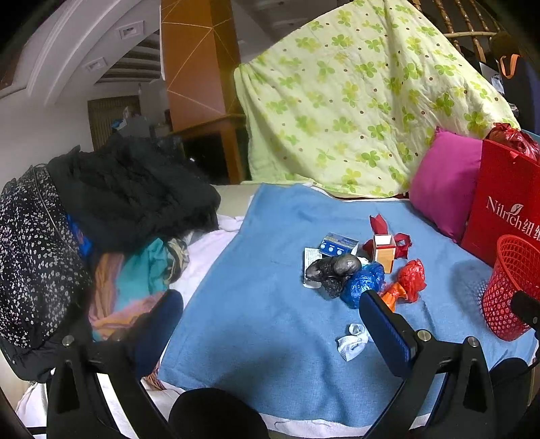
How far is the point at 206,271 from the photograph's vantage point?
0.556 metres

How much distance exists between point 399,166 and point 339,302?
0.866 metres

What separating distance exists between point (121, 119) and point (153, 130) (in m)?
0.816

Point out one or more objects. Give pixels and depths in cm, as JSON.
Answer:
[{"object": "white wad", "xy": [353, 339], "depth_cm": 29.5}]

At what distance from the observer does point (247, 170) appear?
119.5cm

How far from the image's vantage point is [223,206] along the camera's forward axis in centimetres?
89.6

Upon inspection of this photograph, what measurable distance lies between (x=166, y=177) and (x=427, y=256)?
2.653ft

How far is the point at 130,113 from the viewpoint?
3.136m

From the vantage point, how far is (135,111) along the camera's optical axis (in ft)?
10.683

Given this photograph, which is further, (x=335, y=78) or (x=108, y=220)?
(x=335, y=78)

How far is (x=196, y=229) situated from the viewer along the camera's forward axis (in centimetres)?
74.1

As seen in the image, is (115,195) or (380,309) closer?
(380,309)

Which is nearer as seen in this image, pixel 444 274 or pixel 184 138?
pixel 444 274

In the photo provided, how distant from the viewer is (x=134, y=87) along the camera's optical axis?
3.064 m

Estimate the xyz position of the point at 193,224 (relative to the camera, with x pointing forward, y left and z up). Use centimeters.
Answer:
(71.5, 27.2, 2.4)

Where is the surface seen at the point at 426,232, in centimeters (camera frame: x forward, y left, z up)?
(52.5, -50.8, -0.3)

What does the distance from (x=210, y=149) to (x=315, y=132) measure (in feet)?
1.910

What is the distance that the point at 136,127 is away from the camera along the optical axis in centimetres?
325.5
